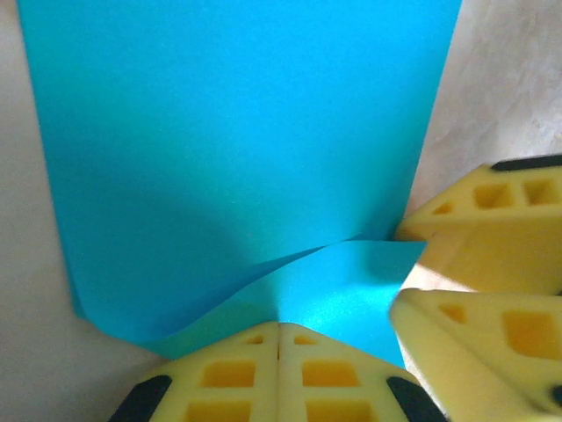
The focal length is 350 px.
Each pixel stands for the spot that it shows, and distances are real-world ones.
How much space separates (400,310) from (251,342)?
0.132 ft

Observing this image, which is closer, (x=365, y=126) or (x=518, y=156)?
(x=365, y=126)

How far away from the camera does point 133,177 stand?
2.16 inches

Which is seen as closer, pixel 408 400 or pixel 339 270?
pixel 408 400

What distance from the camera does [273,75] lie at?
0.215 ft

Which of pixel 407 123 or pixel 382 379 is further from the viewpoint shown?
pixel 407 123

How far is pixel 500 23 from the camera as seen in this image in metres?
0.122

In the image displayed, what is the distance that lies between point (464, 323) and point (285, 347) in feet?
0.134

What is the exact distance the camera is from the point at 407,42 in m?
0.089

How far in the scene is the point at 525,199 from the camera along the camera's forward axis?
9.9cm

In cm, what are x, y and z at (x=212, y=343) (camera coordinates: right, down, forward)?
(-1.4, 2.9, 7.8)

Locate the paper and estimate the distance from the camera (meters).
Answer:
(238, 167), 0.068 meters

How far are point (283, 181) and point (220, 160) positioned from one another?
17mm

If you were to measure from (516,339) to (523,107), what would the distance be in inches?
5.43

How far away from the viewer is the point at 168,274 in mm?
65

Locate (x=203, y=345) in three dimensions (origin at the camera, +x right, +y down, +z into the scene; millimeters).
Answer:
(-16, 29, 76)

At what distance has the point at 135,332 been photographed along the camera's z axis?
0.065 meters

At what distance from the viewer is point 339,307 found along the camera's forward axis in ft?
0.353
